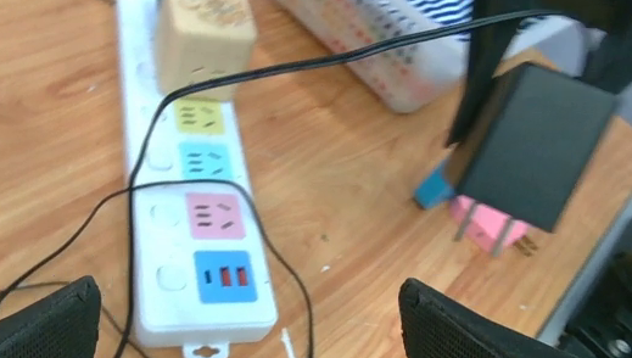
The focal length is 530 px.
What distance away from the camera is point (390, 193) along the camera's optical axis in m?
0.44

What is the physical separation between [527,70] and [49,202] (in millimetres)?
276

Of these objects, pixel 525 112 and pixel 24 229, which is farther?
pixel 24 229

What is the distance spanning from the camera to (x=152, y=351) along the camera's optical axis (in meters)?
0.28

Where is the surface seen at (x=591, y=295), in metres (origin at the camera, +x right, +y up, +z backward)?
(0.221, -0.096, -0.449)

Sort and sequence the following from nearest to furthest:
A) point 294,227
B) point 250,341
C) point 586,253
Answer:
point 250,341 → point 294,227 → point 586,253

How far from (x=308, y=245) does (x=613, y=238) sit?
1.038ft

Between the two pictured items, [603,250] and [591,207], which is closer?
[603,250]

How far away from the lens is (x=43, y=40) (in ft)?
1.29

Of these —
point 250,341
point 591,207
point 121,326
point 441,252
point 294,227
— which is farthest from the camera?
point 591,207

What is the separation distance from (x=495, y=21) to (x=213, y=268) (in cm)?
18.8

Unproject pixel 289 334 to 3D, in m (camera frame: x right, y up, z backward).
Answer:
(-0.017, -0.097, -0.324)

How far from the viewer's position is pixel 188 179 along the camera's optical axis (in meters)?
0.33

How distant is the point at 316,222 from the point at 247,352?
11.7 cm

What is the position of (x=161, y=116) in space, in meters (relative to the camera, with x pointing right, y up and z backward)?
(-0.106, 0.043, -0.353)

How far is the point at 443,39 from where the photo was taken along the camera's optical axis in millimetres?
419

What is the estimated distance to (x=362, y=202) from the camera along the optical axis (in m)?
0.42

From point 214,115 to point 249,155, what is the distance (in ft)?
0.15

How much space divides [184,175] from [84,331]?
0.21m

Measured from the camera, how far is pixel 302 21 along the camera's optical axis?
525 millimetres

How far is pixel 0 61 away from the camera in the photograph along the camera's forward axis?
1.195ft

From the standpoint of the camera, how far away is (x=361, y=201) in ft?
1.38
